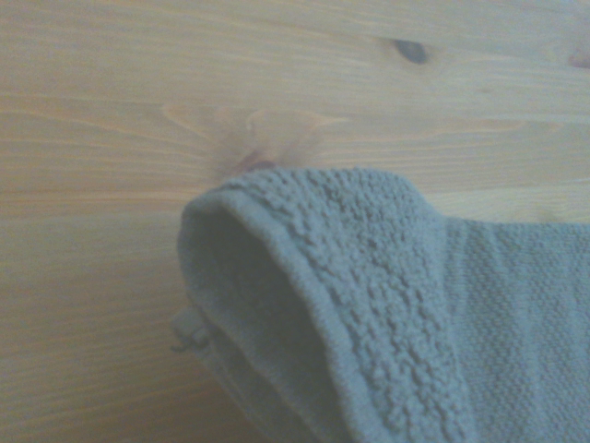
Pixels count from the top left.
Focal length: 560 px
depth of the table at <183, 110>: 0.243 meters.
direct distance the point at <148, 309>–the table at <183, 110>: 0.088 meters.
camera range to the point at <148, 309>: 0.215 meters.
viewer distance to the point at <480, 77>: 0.360 meters.
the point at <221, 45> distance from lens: 0.261 meters.
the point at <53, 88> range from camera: 0.216 meters.
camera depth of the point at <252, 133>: 0.259 meters.
